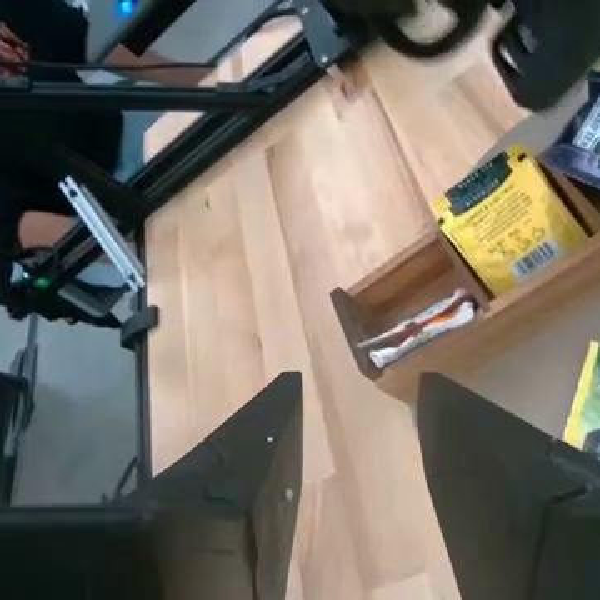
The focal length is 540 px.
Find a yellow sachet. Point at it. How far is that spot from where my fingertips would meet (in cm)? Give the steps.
Where the fingertips would meet: pixel (366, 395), depth ≈ 10.9 cm
Yellow sachet: pixel (505, 214), depth ≈ 33.0 cm
Forward = object depth − fingertip depth = 33.0 − 10.9 = 22.1 cm
Right of the fingertips ≈ 10.7 cm
Down from the fingertips ≈ -7.3 cm
Straight-line distance = √(forward² + right² + down²) = √(22.1² + 10.7² + (-7.3)²) = 25.6 cm
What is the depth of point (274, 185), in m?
0.567
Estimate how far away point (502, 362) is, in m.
0.345
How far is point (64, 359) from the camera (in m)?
2.377
